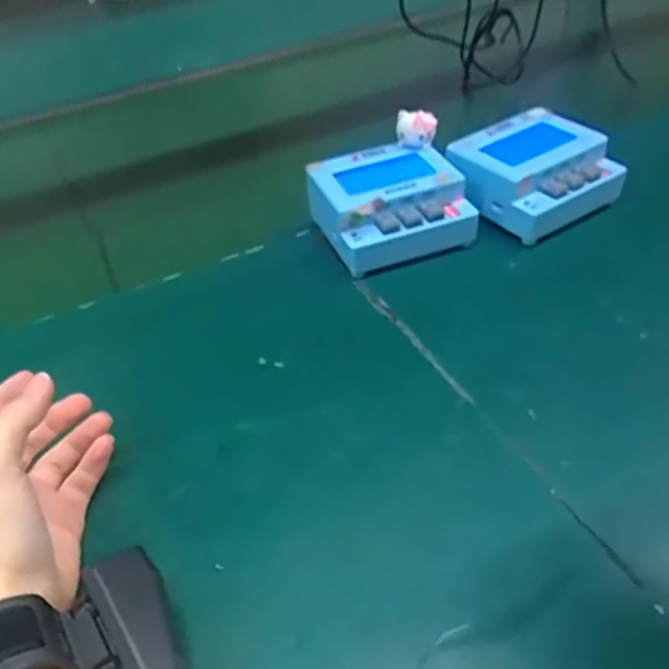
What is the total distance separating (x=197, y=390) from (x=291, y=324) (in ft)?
0.269

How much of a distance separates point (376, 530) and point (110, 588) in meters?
0.137

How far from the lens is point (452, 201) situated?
0.505 metres

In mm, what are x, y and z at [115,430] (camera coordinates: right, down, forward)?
(-134, 59, 407)

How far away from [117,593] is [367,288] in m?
0.276

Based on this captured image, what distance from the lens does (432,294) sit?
1.573 ft

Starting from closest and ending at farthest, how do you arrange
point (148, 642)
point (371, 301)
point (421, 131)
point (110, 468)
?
point (148, 642) < point (110, 468) < point (371, 301) < point (421, 131)

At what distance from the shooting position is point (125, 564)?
0.956 feet

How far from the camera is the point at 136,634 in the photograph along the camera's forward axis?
26.9cm

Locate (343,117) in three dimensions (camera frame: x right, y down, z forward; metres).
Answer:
(0.010, -0.240, 0.764)

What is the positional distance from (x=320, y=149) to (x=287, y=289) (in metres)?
0.307

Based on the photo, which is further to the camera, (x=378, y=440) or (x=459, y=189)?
(x=459, y=189)

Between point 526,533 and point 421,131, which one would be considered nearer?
point 526,533

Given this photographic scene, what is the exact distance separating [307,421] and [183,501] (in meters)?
0.087

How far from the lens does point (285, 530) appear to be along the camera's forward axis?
0.346 metres

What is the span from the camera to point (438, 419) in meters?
0.394

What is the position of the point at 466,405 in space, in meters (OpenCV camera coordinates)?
(0.078, 0.042, 0.396)

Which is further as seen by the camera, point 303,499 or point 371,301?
point 371,301

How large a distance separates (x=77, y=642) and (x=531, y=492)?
231 mm

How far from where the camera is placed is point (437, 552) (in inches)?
13.38

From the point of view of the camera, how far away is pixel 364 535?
0.348 meters

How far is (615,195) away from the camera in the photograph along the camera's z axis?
1.737 feet

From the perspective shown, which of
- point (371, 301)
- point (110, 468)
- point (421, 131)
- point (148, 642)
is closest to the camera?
point (148, 642)
